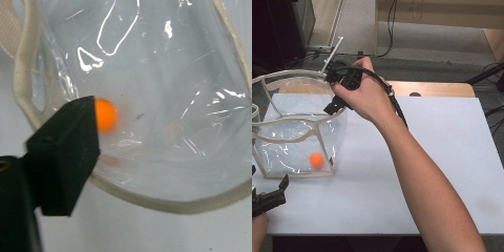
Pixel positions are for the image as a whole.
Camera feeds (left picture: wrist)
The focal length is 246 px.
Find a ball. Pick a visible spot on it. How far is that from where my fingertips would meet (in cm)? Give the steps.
Where the fingertips would meet: pixel (182, 131), depth ≈ 11.2 cm
Ball: pixel (106, 115), depth ≈ 28.2 cm
Forward = object depth - fingertip depth = 28.2 - 11.2 = 17.0 cm
Right of the fingertips ≈ -7.4 cm
Down from the fingertips ≈ -0.8 cm
Straight-line distance = √(forward² + right² + down²) = √(17.0² + (-7.4)² + (-0.8)²) = 18.6 cm
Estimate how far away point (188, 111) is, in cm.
31.4
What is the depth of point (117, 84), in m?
0.322
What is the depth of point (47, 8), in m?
0.346
